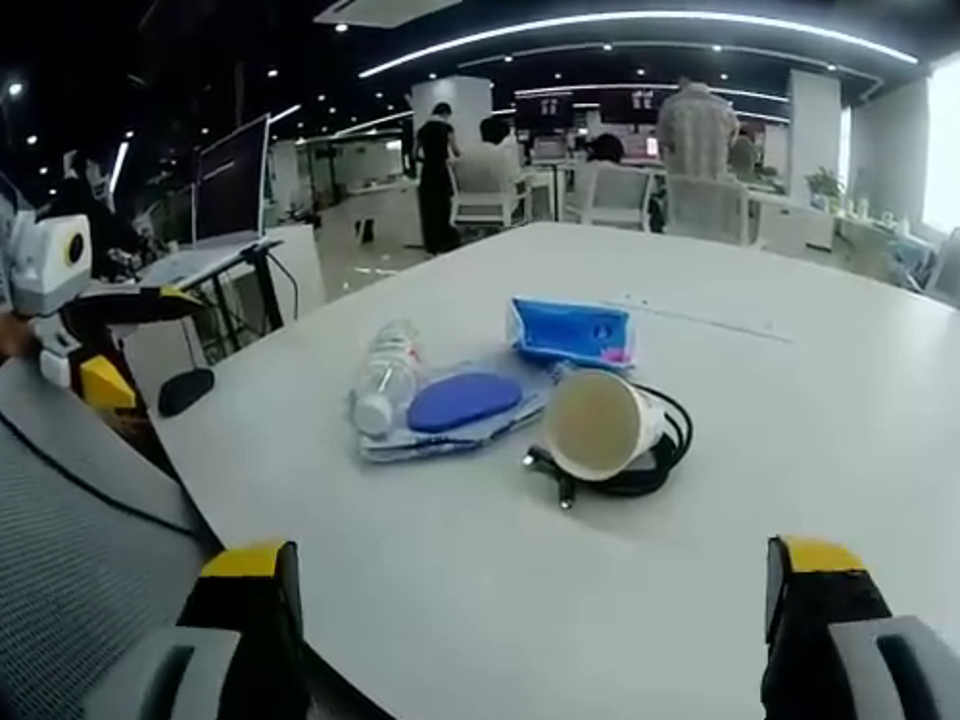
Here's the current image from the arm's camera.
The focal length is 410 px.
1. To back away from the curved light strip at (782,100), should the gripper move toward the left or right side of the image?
left
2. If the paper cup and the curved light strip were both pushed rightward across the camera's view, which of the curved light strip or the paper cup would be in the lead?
the curved light strip
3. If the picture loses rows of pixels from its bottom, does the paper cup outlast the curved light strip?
no
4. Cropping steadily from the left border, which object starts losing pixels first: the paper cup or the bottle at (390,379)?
the bottle
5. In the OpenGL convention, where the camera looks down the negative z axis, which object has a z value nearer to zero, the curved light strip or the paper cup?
the paper cup
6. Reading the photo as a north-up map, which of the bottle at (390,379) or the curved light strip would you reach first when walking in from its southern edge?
the bottle
